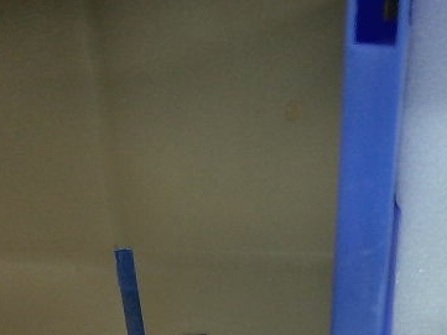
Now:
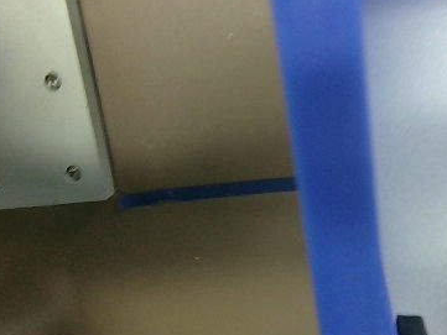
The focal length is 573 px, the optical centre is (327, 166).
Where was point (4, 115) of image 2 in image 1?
out of view
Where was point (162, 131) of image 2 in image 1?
out of view
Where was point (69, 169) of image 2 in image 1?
out of view
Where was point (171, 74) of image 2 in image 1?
out of view
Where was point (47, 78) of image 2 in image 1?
out of view
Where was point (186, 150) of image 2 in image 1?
out of view
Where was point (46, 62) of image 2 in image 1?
out of view
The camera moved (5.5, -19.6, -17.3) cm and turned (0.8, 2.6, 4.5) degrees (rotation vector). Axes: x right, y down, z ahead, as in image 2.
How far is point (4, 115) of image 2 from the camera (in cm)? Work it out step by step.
Match in image 1: out of view, so can't triangulate
Depth by eye ≈ 38.0 cm
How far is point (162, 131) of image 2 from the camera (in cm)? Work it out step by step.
Match in image 1: out of view, so can't triangulate
Depth by eye ≈ 38.6 cm
